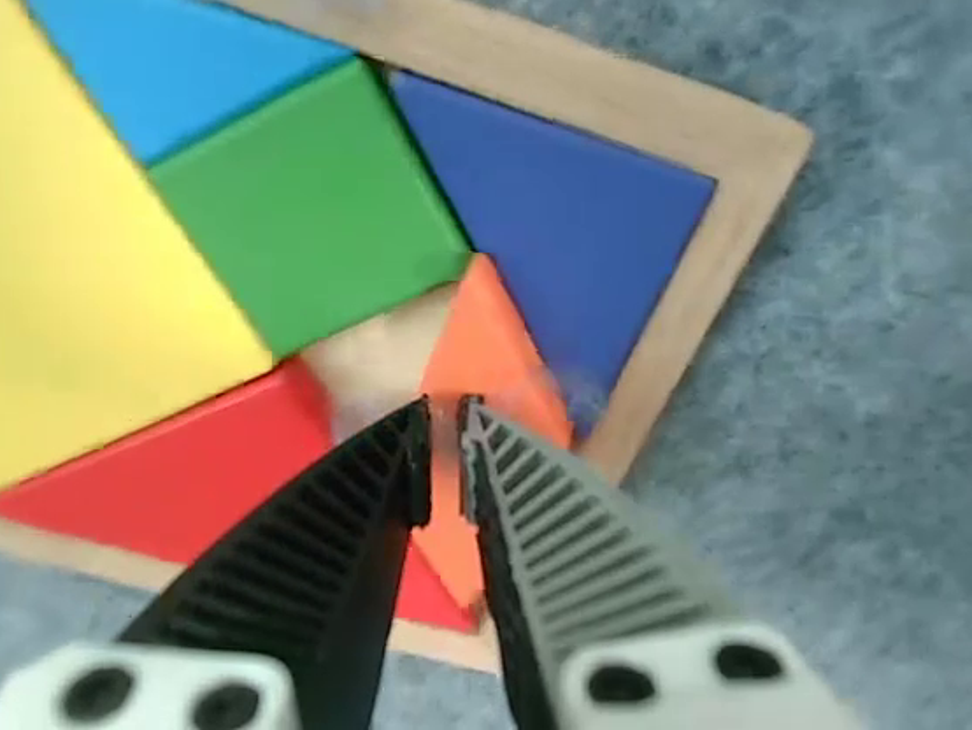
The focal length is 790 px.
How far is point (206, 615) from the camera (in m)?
0.085
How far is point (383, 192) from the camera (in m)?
0.110
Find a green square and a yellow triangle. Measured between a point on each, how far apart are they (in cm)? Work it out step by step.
Green square: at (311, 204), depth ~ 11.1 cm
Yellow triangle: at (100, 327), depth ~ 12.1 cm
Offset in the image plane ~ 3.8 cm
Depth offset = 12.1 - 11.1 = 1.0 cm
Total distance = sqrt(offset in the image plane**2 + depth offset**2) = sqrt(3.8**2 + 1.0**2) = 3.9 cm
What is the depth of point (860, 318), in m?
0.128
